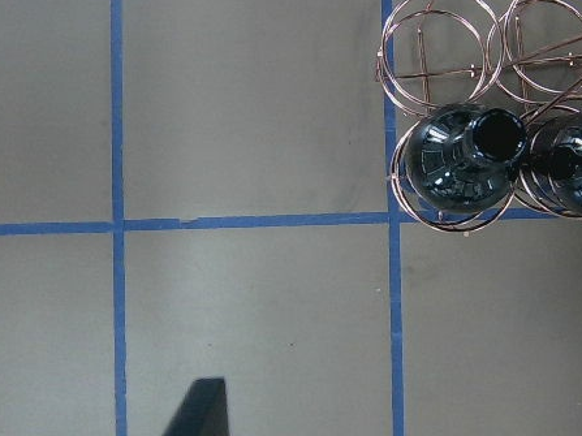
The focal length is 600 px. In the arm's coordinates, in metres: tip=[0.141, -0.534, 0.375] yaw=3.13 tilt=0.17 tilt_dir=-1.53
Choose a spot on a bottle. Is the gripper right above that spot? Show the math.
Bottle: at (465, 151)
Spot straight below the gripper: (382, 263)
Offset right in the picture ≈ 0.037 m
Offset up in the picture ≈ 0.075 m
Picture right, in the arm's axes = (cos(yaw), sin(yaw)) = (cos(3.13), sin(3.13)) = (-1.000, 0.012)
Picture up, in the arm's axes = (-sin(yaw), cos(yaw)) = (-0.012, -1.000)
Move = offset right · picture right + offset up · picture up = 0.037 · (-1.000, 0.012) + 0.075 · (-0.012, -1.000) = (-0.038, -0.075) m
Goal = tip + move = (0.141, -0.534) + (-0.038, -0.075) = (0.103, -0.609) m
Length of the move = √((-0.038)² + (-0.075)²) = 0.084 m
Lined up (within 0.02 m)? 0.084 ≥ 0.02, so no
